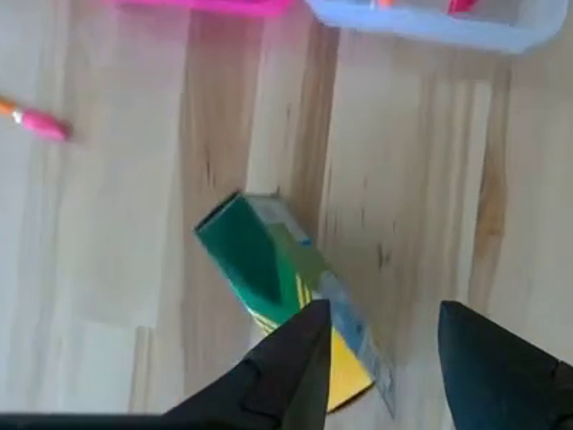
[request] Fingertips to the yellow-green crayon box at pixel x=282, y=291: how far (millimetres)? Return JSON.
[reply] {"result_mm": 99}
